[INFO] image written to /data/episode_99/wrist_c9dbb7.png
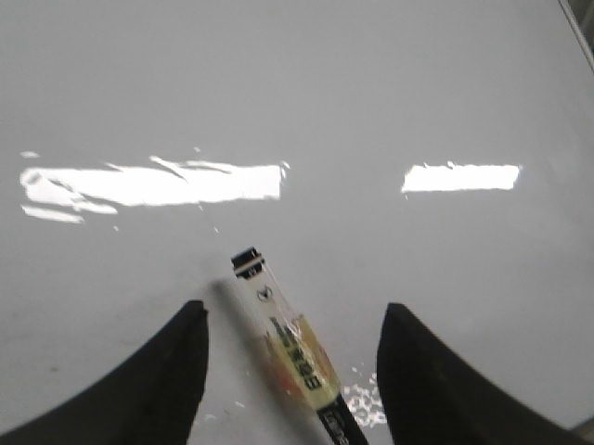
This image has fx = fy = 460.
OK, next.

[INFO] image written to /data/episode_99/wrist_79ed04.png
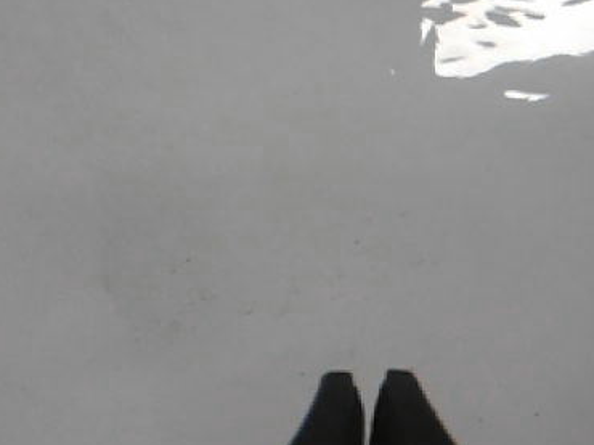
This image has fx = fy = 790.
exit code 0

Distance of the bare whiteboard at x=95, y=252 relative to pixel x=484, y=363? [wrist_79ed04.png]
85 mm

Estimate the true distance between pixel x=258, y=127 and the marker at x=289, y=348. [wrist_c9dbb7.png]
133 mm

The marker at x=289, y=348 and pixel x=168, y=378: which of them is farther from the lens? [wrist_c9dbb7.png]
The marker at x=289, y=348

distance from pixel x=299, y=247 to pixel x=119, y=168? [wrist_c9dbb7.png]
106 mm

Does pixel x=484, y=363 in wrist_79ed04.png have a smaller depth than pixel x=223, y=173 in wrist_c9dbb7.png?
Yep

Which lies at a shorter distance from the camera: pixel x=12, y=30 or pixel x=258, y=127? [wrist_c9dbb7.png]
Pixel x=12, y=30

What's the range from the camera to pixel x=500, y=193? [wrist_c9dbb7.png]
375 mm

